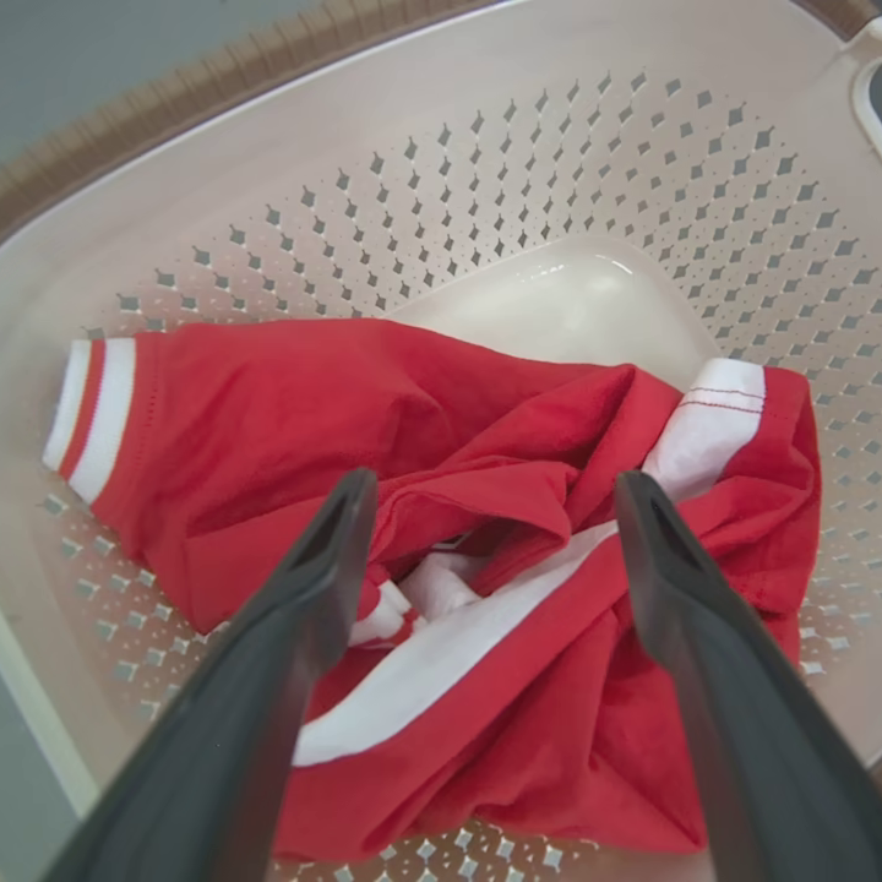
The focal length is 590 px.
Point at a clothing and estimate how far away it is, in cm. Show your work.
Position in the image: (260, 417)
Edges: (429, 329), (438, 831)
Apparent size = √((438 − 429)² + (831 − 329)²) = 502 px
True size ≈ 16.4 cm
Depth = focal length × true size ÷ apparent size = 590 × 16.4 ÷ 502 = 19.3 cm
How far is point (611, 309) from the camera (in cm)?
30.6
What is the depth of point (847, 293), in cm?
21.6
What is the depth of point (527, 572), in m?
0.159
